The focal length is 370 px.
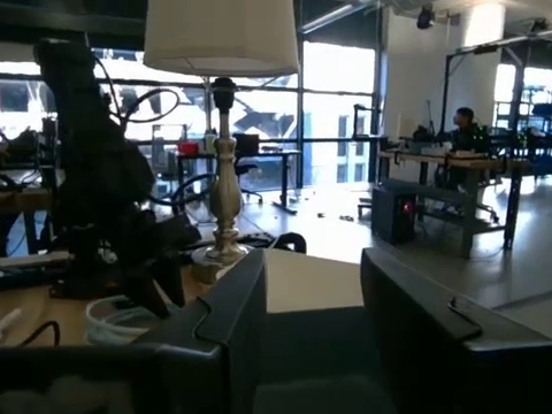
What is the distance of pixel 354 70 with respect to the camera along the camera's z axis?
5.162 m

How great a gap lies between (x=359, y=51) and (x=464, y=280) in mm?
3591

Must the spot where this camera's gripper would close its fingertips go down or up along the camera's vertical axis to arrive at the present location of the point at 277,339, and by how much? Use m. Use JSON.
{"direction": "down", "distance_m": 0.118}

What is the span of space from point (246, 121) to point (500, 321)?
16.931 ft

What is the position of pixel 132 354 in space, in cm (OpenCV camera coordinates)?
(-1.4, 1.4, 3.6)

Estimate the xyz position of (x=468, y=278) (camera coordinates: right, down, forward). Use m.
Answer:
(1.495, 0.557, 2.840)

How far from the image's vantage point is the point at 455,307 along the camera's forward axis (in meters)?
0.071

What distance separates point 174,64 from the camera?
1.636 feet

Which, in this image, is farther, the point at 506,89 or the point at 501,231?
the point at 506,89

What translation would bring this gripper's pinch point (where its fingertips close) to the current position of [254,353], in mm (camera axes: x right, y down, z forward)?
(-19, 15, -24)

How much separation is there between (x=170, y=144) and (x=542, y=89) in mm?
5143

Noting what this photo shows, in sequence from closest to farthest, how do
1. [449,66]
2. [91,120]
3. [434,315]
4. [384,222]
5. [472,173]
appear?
1. [434,315]
2. [91,120]
3. [472,173]
4. [384,222]
5. [449,66]

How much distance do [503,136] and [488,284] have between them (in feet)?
5.265

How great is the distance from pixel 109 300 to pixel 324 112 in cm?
496.9

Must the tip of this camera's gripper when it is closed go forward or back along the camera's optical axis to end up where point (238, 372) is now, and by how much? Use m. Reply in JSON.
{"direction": "back", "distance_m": 0.040}

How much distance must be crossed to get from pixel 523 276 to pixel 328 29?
3969mm

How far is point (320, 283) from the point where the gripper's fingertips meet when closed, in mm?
436

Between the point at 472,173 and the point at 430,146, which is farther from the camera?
the point at 430,146

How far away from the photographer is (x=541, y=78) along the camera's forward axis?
5148 millimetres

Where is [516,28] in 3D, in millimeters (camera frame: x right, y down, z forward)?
(3406, -2527, 5113)

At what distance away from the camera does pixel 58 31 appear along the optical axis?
4.222 m

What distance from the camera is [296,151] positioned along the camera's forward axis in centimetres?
511.4

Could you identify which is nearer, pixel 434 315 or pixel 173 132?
pixel 434 315

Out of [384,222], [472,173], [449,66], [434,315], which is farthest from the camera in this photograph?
[449,66]

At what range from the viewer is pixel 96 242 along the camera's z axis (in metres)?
0.687

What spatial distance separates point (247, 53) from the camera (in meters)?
0.465

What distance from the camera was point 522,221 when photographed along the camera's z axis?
14.216 ft
